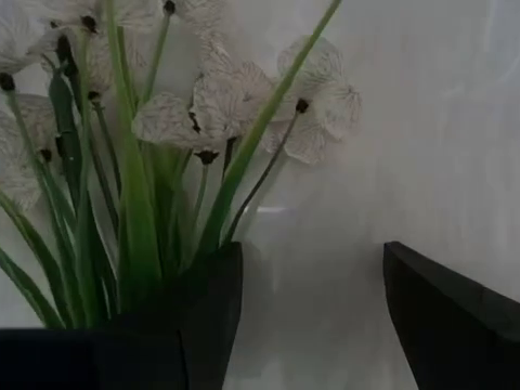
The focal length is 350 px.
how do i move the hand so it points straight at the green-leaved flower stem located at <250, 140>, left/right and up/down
Left 20 mm, up 34 mm.
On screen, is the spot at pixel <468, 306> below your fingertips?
Yes.
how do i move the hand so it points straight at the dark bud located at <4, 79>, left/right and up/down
Left 95 mm, up 52 mm.
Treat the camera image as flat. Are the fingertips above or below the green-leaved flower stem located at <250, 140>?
Below.
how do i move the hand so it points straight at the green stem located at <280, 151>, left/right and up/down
Left 11 mm, up 31 mm.
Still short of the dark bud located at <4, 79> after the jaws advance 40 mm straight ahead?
No.
